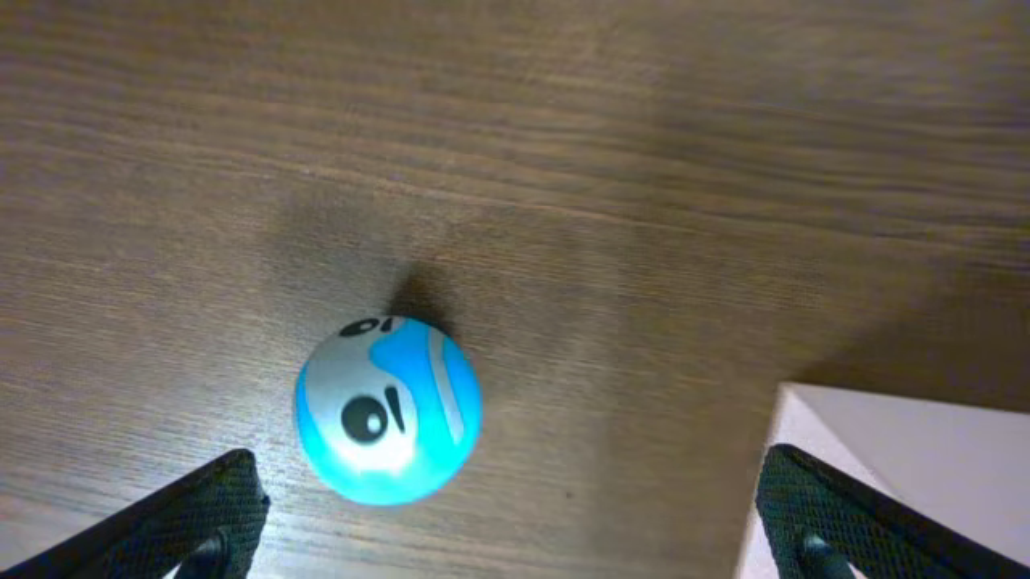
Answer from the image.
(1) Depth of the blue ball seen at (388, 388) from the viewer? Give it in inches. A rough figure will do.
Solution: 6 inches from the camera.
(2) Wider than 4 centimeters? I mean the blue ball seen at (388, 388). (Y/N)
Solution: Y.
